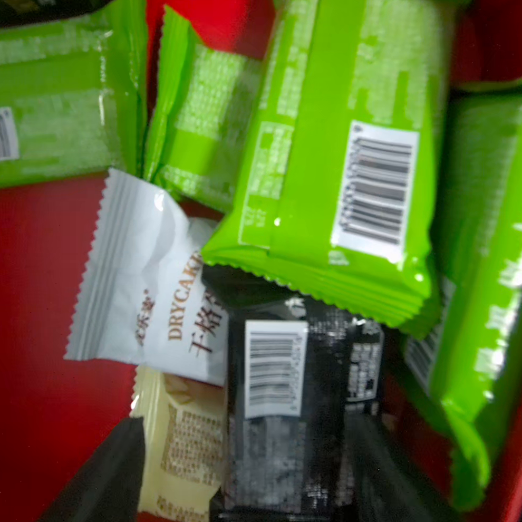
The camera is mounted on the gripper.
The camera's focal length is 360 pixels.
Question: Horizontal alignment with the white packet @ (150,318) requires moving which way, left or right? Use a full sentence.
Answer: With respect to the fingers, the white packet @ (150,318) is located on the left.

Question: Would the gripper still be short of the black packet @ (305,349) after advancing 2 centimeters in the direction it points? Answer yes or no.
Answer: No

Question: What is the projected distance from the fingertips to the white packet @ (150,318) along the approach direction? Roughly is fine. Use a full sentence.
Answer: Counting only the direction the gripper points, the white packet @ (150,318) is ahead of the jaw tips by 2 centimeters.

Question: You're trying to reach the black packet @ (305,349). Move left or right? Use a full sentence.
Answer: For alignment with the black packet @ (305,349), the direction of travel is right.

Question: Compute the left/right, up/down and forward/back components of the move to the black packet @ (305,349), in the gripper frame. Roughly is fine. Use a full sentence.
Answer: Measured from the fingertips in gripper coordinates, the black packet @ (305,349) lies 2 centimeters right, 2 centimeters up and 1 centimeter forward.

